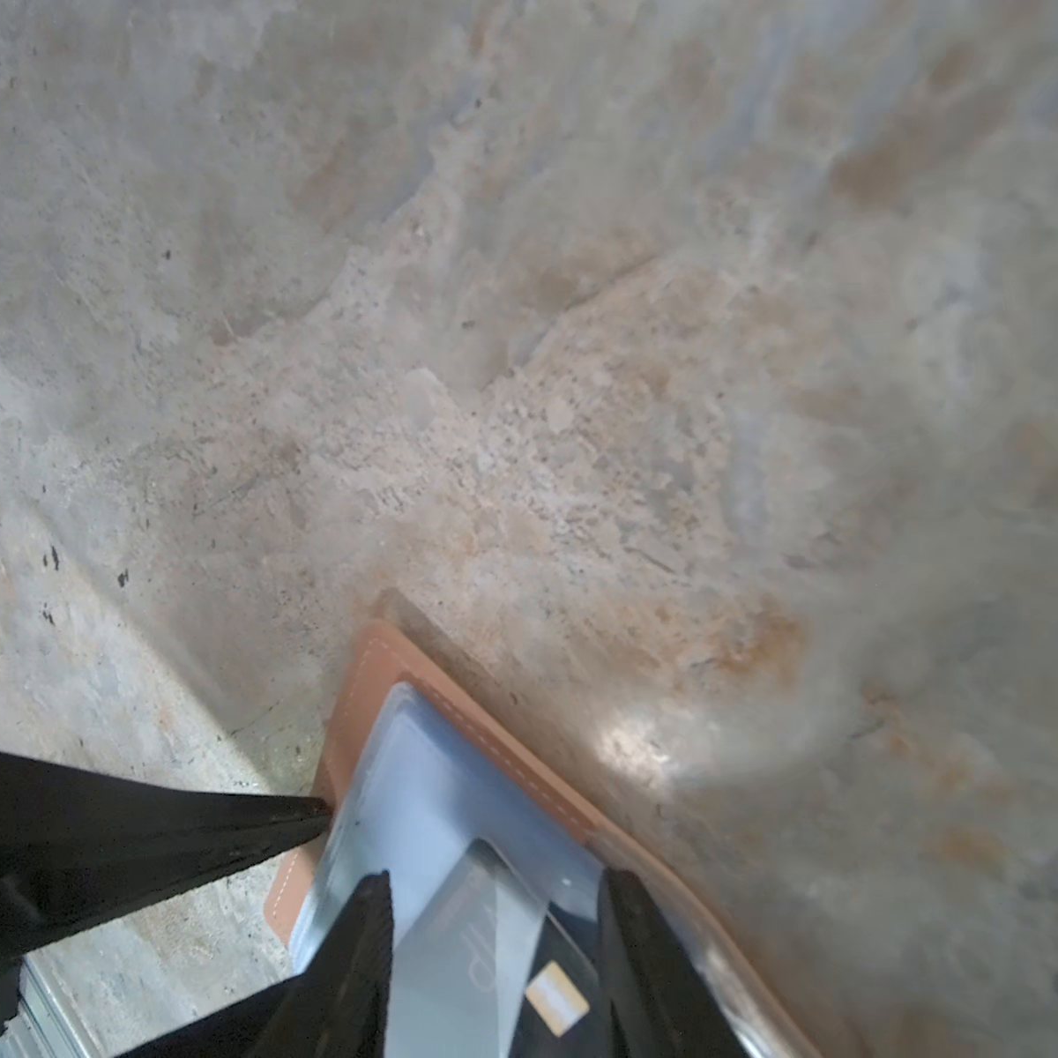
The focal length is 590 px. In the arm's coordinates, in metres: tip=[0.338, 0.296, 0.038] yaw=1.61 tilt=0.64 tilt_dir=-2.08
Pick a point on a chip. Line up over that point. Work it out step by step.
Chip: pixel (555, 1003)
Going straight down, the gripper lands at: (558, 836)
Offset right in the image ≈ 0.002 m
Offset up in the image ≈ -0.029 m
Image right, in the arm's axes = (cos(yaw), sin(yaw)) = (cos(1.61), sin(1.61)) = (-0.039, 0.999)
Image up, in the arm's axes = (-sin(yaw), cos(yaw)) = (-0.999, -0.039)
Move = offset right · image right + offset up · image up = 0.002 · (-0.039, 0.999) + (-0.029) · (-0.999, -0.039) = (0.029, 0.003) m
Target = tip + move = (0.338, 0.296) + (0.029, 0.003) = (0.367, 0.299) m
Length of the move = √(0.029² + 0.003²) = 0.029 m
Lined up to begin with (within 0.02 m)? 0.029 ≥ 0.02, so no
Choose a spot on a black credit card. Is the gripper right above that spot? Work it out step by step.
Black credit card: pixel (580, 951)
Going straight down, the gripper lands at: (558, 836)
Offset right in the image ≈ 0.006 m
Offset up in the image ≈ -0.018 m
Image right, in the arm's axes = (cos(yaw), sin(yaw)) = (cos(1.61), sin(1.61)) = (-0.039, 0.999)
Image up, in the arm's axes = (-sin(yaw), cos(yaw)) = (-0.999, -0.039)
Move = offset right · image right + offset up · image up = 0.006 · (-0.039, 0.999) + (-0.018) · (-0.999, -0.039) = (0.018, 0.007) m
Target = tip + move = (0.338, 0.296) + (0.018, 0.007) = (0.356, 0.303) m
Length of the move = √(0.018² + 0.007²) = 0.019 m
Lined up (within 0.02 m)? 0.019 < 0.02, so yes
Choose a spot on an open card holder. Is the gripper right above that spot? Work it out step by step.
Open card holder: pixel (375, 669)
Going straight down, the gripper lands at: (558, 836)
Offset right in the image ≈ -0.049 m
Offset up in the image ≈ 0.020 m
Image right, in the arm's axes = (cos(yaw), sin(yaw)) = (cos(1.61), sin(1.61)) = (-0.039, 0.999)
Image up, in the arm's axes = (-sin(yaw), cos(yaw)) = (-0.999, -0.039)
Move = offset right · image right + offset up · image up = -0.049 · (-0.039, 0.999) + 0.020 · (-0.999, -0.039) = (-0.018, -0.050) m
Target = tip + move = (0.338, 0.296) + (-0.018, -0.050) = (0.320, 0.246) m
Length of the move = √((-0.018)² + (-0.050)²) = 0.053 m
Lined up (within 0.02 m)? 0.053 ≥ 0.02, so no
